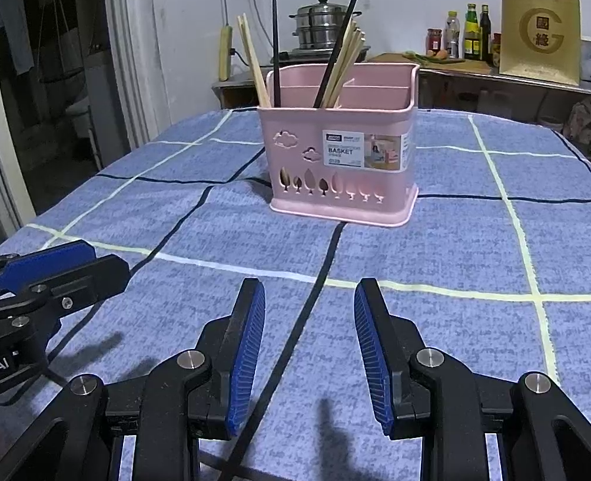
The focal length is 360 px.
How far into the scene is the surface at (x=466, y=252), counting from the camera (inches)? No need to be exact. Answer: 11 in.
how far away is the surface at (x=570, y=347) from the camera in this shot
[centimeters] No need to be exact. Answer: 18 cm.
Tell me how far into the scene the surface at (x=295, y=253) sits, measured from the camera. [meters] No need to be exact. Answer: 0.31 m.
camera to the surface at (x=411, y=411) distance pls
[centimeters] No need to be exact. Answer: 7 cm.
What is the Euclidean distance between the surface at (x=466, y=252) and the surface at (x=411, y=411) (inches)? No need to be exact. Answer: 10 in.
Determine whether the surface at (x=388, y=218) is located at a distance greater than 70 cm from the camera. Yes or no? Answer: No.
